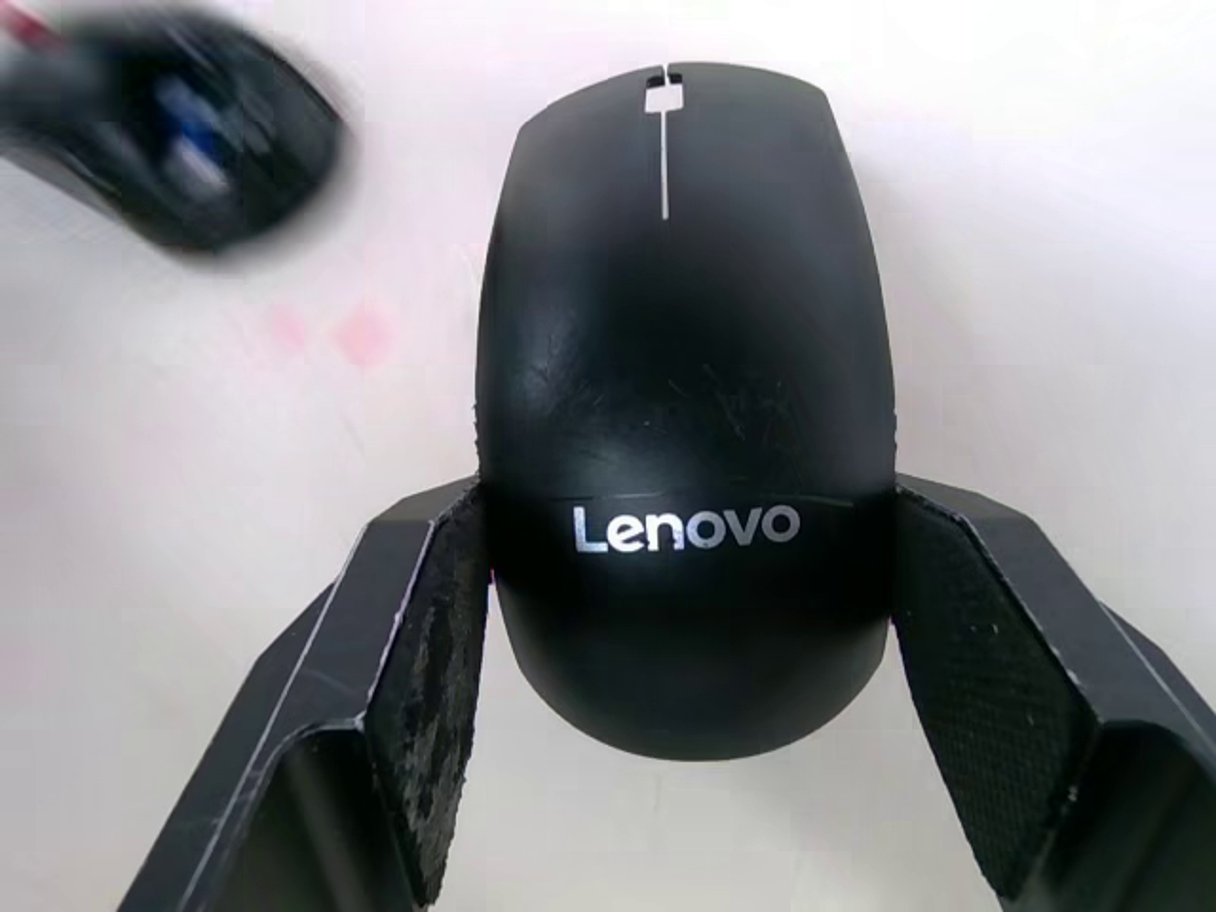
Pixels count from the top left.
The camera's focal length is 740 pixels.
Query: What's your best estimate of how long the mouse at (x=686, y=388) is? No need to be exact. Tell me briefly.
Result: Approximately 10 cm.
Query: Judging by the image, how wide do you think the mouse at (x=686, y=388) is? No need to be exact. Tell me briefly.
Result: Roughly 5 cm.
